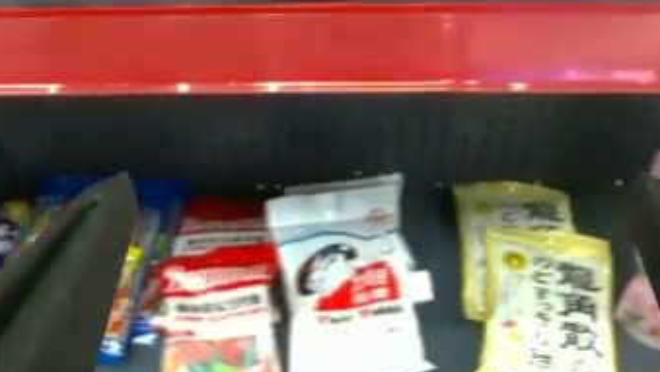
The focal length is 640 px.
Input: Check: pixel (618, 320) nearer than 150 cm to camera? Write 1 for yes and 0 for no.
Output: 1
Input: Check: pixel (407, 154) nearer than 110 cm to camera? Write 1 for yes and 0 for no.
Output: 1
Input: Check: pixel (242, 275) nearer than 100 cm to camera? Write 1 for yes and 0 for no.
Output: 1
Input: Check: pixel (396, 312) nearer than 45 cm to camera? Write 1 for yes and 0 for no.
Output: 0
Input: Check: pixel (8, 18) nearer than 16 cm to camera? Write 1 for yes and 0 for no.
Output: 0
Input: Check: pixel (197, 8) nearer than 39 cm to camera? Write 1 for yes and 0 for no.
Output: 1
